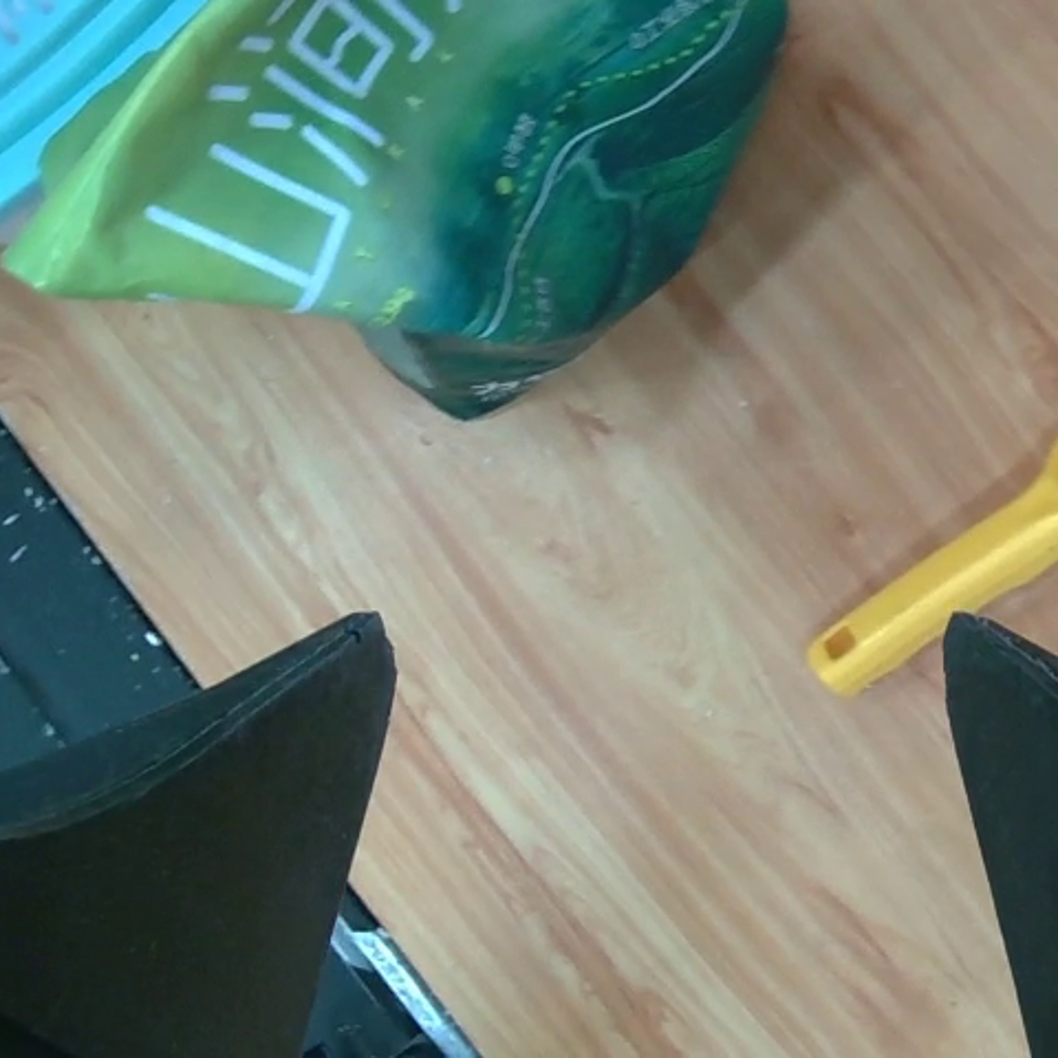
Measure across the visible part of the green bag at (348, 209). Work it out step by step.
Physical span ≈ 19.1 cm
Edge pixels: (40, 209), (710, 209)
Span in the image = 710 - 40 = 670 px
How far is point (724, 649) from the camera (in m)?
0.39
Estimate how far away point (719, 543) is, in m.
0.38
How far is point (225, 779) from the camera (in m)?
0.09
